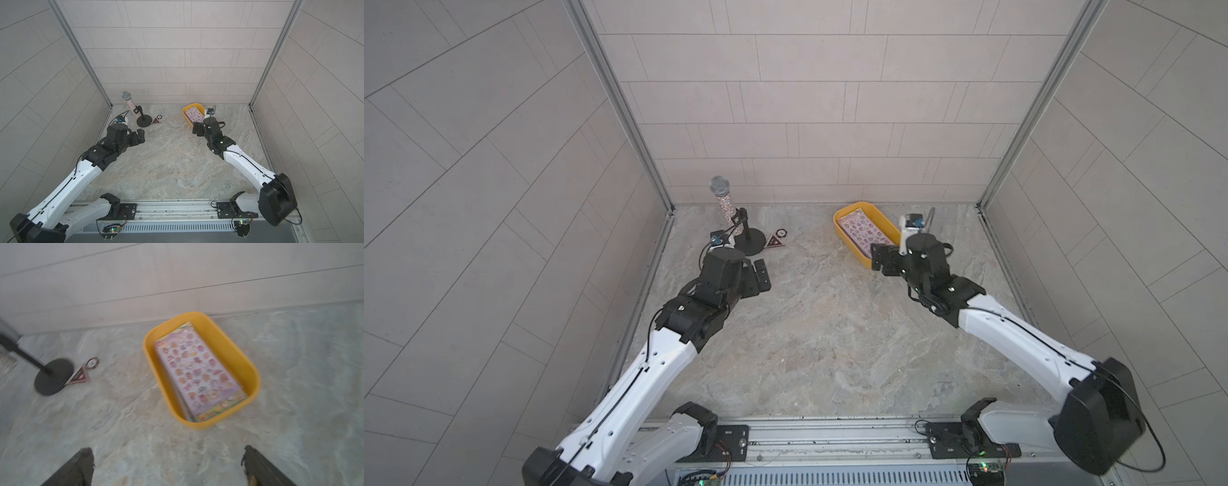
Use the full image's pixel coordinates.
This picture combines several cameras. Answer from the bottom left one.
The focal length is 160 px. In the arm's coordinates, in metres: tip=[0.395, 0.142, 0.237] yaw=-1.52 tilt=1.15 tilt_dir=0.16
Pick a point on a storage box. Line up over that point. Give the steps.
Storage box: pixel (228, 342)
Where the gripper would land: (199, 484)
Error right in the image ≈ 0.089 m
Error up in the image ≈ 0.217 m
Image right, in the arm's axes = (cos(yaw), sin(yaw)) = (cos(-1.52), sin(-1.52)) = (0.051, -0.999)
Image up, in the arm's axes = (-sin(yaw), cos(yaw)) = (0.999, 0.051)
Move = error right · image right + error up · image up = 0.089 · (0.051, -0.999) + 0.217 · (0.999, 0.051) = (0.221, -0.078) m
Target = tip + move = (0.395, 0.142) + (0.221, -0.078) = (0.616, 0.064) m
Distance to move = √(0.221² + (-0.078)²) = 0.234 m
Lined up before moving (within 0.02 m)? 0.234 ≥ 0.02, so no
